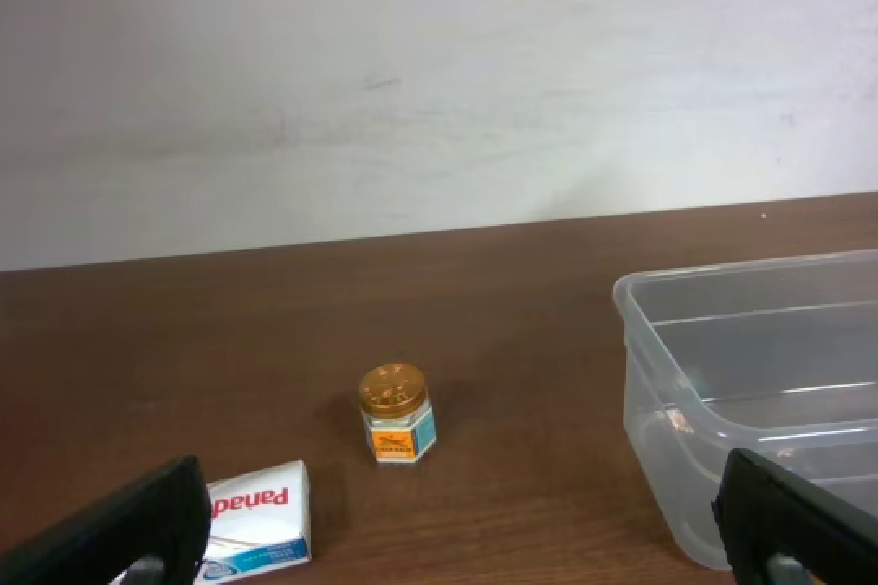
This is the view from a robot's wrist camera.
### If this image is rotated 90 degrees counterclockwise, would the jar end up above or below the gripper?
below

### On a round trip from its current spot to the jar and back, does the gripper's outbound leg head left in the camera view?
yes

